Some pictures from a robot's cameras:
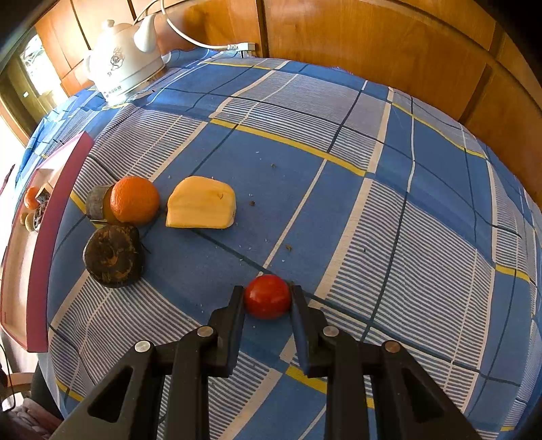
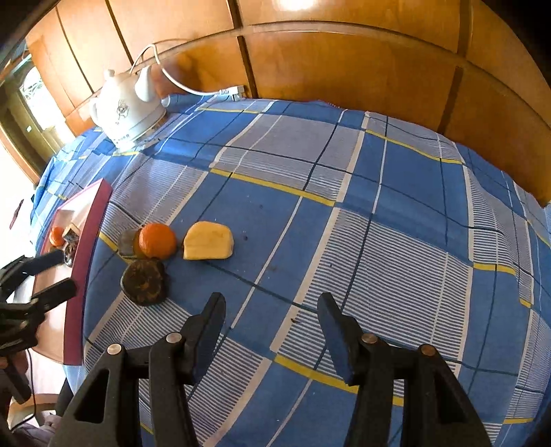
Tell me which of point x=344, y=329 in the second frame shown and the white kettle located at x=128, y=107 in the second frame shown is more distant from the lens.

It would be the white kettle located at x=128, y=107 in the second frame shown.

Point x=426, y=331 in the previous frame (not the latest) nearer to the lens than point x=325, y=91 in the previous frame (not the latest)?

Yes.

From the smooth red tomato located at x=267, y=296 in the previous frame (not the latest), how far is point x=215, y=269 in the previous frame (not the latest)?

I'd say 45 mm.

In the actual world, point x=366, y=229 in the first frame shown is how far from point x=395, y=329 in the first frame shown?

Around 74 mm.

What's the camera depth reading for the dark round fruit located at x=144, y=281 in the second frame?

The depth is 171 mm.

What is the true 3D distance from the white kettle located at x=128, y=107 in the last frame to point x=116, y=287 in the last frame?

They're about 356 mm apart.

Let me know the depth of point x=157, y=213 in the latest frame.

Estimated at 245 mm.

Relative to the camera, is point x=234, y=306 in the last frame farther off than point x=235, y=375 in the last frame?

Yes.

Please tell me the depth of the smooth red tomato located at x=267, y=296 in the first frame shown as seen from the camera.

Looks like 106 mm.

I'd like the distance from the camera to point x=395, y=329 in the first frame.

Approximately 109 mm.

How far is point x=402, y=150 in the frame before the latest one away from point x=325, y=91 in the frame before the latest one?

About 123 mm.

